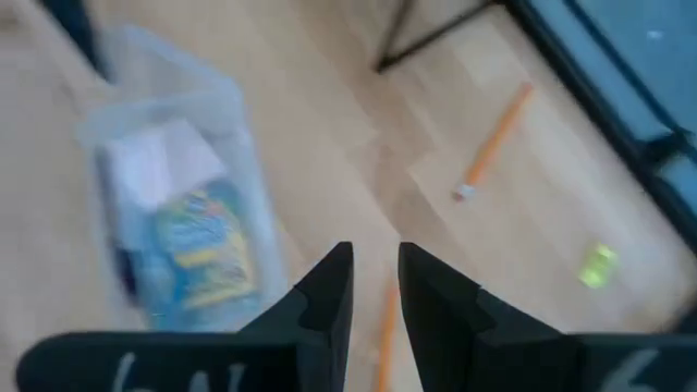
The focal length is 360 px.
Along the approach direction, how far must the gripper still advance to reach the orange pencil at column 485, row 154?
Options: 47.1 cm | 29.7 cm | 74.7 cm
29.7 cm

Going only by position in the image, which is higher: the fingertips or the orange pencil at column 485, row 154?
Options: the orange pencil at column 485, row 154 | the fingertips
the orange pencil at column 485, row 154

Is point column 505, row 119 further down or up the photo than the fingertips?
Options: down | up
up

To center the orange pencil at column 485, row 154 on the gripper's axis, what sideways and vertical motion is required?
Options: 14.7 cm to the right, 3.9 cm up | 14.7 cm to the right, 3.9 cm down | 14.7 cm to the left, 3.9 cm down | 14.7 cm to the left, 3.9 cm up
14.7 cm to the right, 3.9 cm down

